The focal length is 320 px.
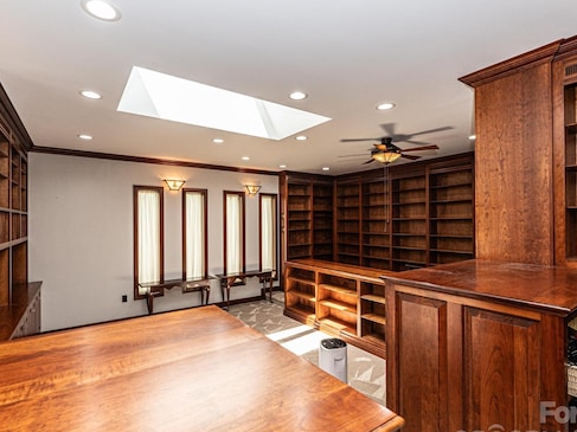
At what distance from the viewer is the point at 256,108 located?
403 centimetres

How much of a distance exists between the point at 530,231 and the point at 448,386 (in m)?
1.29

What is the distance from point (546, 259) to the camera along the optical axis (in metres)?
2.12

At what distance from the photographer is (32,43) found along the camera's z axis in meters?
1.88

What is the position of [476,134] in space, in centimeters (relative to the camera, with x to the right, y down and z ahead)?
(146, -63, 250)

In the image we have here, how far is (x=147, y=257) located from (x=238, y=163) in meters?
2.24

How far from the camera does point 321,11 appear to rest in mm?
1645

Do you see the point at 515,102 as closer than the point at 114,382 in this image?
No

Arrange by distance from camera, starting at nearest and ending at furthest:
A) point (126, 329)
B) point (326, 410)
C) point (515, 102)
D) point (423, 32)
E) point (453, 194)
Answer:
point (326, 410), point (126, 329), point (423, 32), point (515, 102), point (453, 194)

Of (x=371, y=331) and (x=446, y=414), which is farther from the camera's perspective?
(x=371, y=331)

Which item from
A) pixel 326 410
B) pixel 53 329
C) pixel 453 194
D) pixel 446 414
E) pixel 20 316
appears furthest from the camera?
pixel 453 194

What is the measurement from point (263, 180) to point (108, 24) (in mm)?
4869

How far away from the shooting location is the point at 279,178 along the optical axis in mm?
6779

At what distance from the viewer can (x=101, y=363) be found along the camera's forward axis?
1.01 metres

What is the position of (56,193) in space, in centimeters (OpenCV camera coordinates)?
(-328, -31, 443)

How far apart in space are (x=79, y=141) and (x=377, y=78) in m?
3.74

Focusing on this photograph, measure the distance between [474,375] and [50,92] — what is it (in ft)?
11.4

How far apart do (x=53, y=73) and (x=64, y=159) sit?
8.98 ft

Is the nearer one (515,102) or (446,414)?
(446,414)

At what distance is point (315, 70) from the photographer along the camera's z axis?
2264mm

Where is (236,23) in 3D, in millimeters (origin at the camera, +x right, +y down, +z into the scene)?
(-284, -1043, 1725)

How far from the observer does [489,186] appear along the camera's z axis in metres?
2.38

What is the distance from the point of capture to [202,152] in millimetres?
4741
